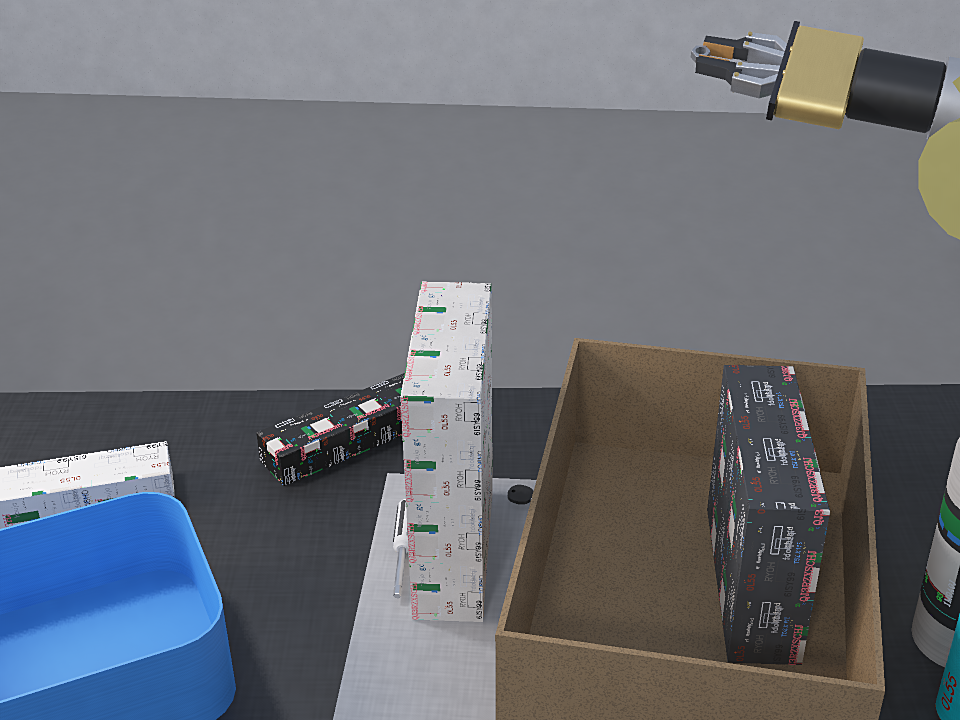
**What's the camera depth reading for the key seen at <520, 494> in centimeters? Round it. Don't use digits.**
One hundred twenty-one centimetres

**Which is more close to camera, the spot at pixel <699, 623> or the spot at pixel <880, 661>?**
The spot at pixel <880, 661>

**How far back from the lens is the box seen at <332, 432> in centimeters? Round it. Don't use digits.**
One hundred twenty-four centimetres

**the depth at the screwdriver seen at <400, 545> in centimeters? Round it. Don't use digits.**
One hundred fourteen centimetres

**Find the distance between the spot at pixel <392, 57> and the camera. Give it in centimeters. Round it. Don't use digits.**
Four hundred seventeen centimetres

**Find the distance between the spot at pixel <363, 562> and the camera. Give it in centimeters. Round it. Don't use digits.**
One hundred fifteen centimetres

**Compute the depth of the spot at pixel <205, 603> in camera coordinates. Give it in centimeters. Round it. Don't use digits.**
One hundred nine centimetres

